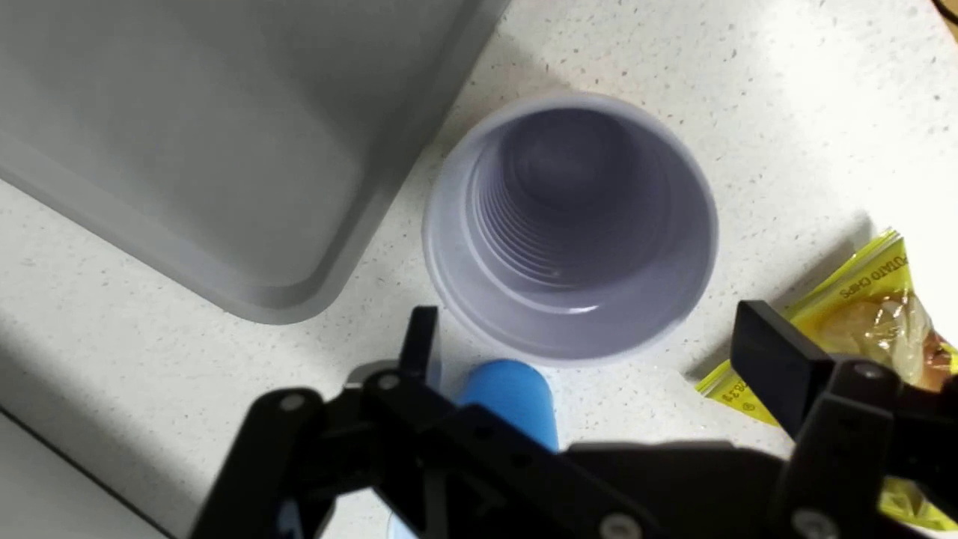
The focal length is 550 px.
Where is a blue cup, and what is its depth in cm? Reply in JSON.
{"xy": [516, 397], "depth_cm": 31.2}
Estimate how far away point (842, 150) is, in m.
0.268
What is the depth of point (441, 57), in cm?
27.7
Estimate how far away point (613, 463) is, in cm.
9.2
